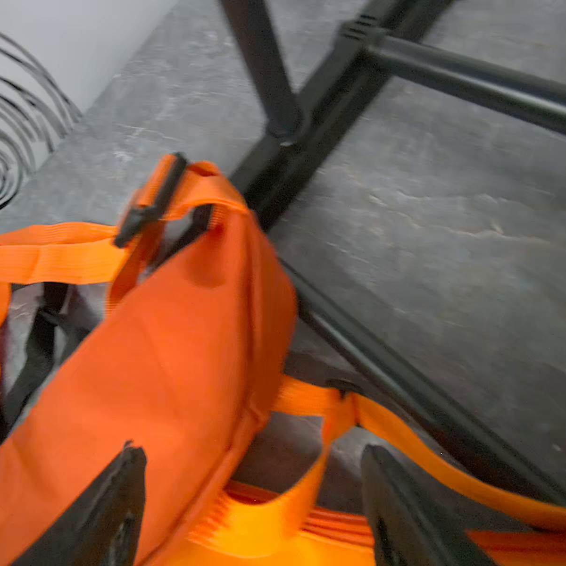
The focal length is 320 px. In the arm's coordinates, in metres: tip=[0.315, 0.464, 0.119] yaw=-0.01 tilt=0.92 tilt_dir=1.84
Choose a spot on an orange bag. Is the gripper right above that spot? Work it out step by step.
Orange bag: pixel (153, 373)
Going straight down, the gripper lands at: (313, 446)
Gap right in the image ~ -0.060 m
Gap up in the image ~ 0.029 m
Image right, in the arm's axes = (cos(yaw), sin(yaw)) = (cos(-0.01), sin(-0.01)) = (1.000, -0.010)
Image up, in the arm's axes = (-sin(yaw), cos(yaw)) = (0.010, 1.000)
Move = gap right * image right + gap up * image up = -0.060 * (1.000, -0.010) + 0.029 * (0.010, 1.000) = (-0.060, 0.030) m
Goal = tip + move = (0.315, 0.464) + (-0.060, 0.030) = (0.255, 0.494) m
Distance to move = sqrt((-0.060)**2 + 0.030**2) = 0.067 m
Lined up (within 0.02 m)? 0.067 >= 0.02, so no
